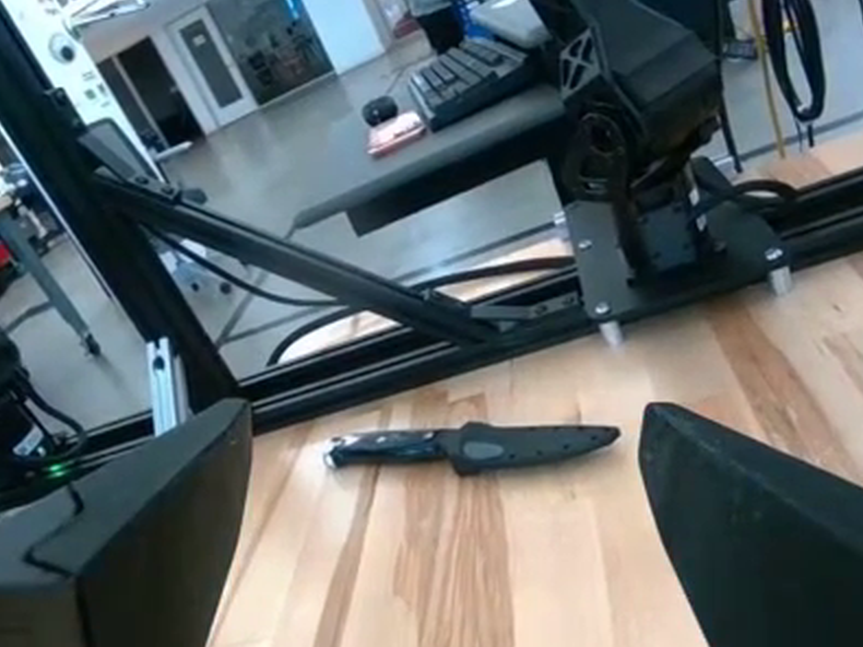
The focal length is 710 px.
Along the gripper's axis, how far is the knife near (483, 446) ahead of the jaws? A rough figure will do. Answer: Roughly 10 inches ahead of the tips.
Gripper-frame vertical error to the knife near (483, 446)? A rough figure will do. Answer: It's 6 inches down in the gripper's frame.
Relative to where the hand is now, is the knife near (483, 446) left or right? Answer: Right, judging by the image.
